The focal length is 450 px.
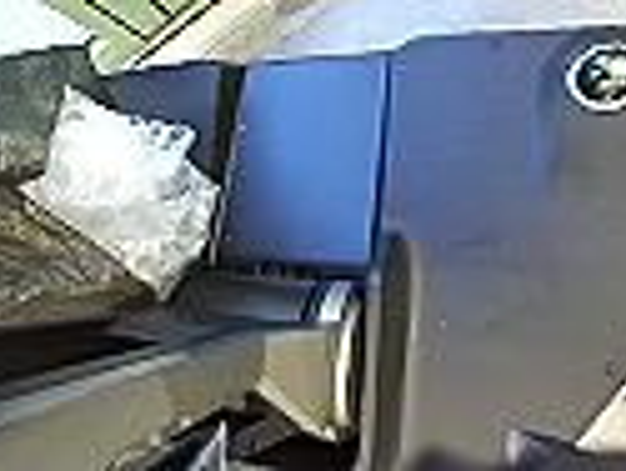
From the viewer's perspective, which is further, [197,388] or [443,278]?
[443,278]

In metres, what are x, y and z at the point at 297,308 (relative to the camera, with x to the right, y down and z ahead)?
(-0.012, 0.056, 0.345)

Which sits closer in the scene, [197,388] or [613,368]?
[197,388]

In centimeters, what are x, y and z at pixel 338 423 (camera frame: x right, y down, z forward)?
(1.9, 14.3, 34.4)

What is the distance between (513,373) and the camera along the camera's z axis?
14.39 inches

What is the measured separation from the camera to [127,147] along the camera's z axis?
385 mm

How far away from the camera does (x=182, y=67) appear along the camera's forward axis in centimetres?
53.2

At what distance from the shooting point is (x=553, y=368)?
35.9cm

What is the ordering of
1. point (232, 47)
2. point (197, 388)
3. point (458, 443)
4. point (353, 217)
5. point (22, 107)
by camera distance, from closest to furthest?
point (197, 388) → point (22, 107) → point (458, 443) → point (353, 217) → point (232, 47)

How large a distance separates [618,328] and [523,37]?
245mm

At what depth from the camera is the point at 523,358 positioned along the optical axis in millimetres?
365

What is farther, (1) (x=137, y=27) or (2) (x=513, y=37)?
(1) (x=137, y=27)

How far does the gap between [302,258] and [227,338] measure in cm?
22.3

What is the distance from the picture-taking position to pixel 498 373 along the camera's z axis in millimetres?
368

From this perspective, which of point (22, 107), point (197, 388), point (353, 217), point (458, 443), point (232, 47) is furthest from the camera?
point (232, 47)

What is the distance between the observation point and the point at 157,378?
0.184m

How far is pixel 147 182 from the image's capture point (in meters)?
0.398

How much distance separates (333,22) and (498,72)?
1.325 feet

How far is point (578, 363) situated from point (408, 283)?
0.465 ft

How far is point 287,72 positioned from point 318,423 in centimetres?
35.5

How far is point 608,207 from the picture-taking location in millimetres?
357

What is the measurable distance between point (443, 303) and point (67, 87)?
0.350 meters

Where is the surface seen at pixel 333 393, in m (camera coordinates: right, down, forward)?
(0.015, 0.119, 0.341)
